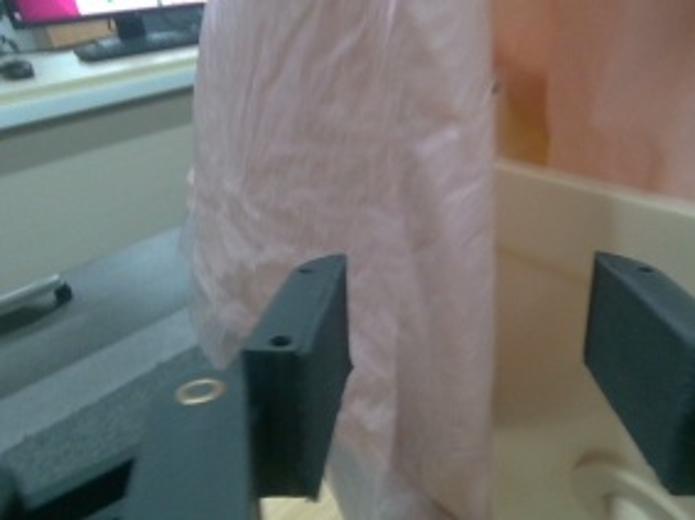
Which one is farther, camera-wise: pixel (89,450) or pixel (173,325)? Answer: pixel (173,325)
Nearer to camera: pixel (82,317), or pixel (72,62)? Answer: pixel (72,62)
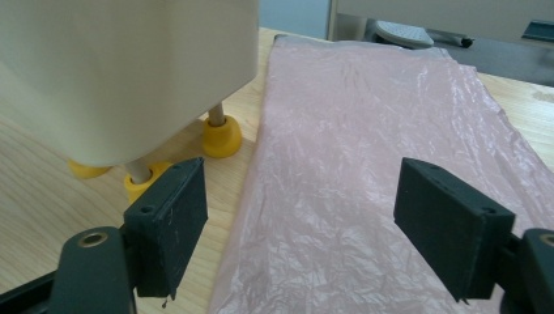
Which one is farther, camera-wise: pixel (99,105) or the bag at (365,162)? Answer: bag at (365,162)
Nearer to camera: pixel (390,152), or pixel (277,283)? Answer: pixel (277,283)
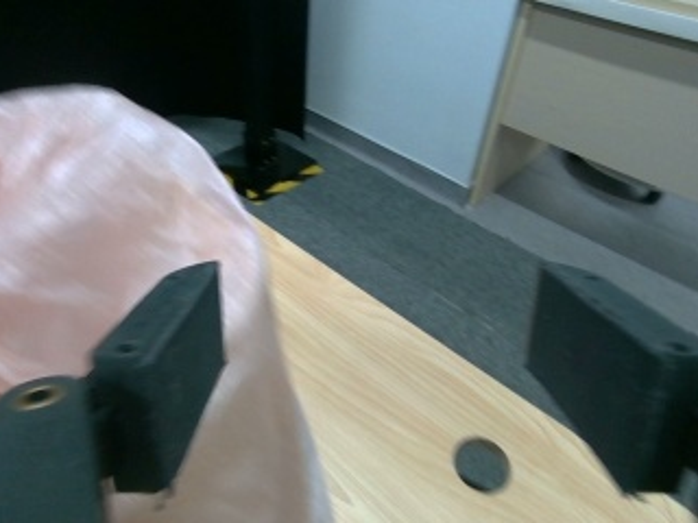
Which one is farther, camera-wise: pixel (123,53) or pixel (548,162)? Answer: pixel (548,162)
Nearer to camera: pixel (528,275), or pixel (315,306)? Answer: pixel (315,306)
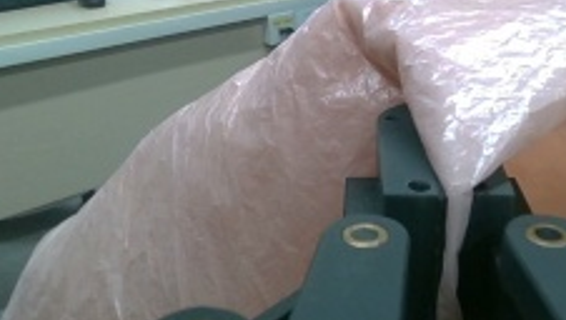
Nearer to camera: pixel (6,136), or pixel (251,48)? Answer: pixel (6,136)
